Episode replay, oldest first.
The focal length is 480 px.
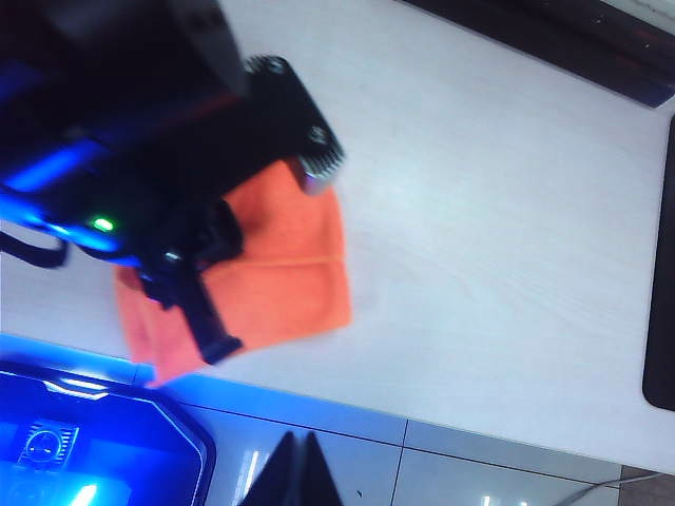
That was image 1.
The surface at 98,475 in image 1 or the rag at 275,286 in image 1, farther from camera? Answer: The surface at 98,475 in image 1
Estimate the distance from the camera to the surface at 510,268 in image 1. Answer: 39.0 centimeters
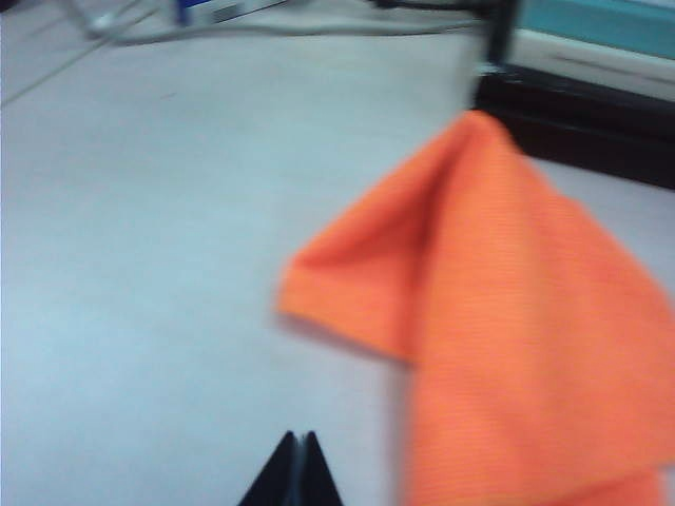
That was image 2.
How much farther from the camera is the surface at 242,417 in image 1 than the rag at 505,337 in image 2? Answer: 84.5 centimeters
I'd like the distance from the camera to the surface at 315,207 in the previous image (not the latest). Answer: 33.8 centimeters
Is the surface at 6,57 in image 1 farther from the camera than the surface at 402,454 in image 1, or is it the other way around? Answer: The surface at 402,454 in image 1
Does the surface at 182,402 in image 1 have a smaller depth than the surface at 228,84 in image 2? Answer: No
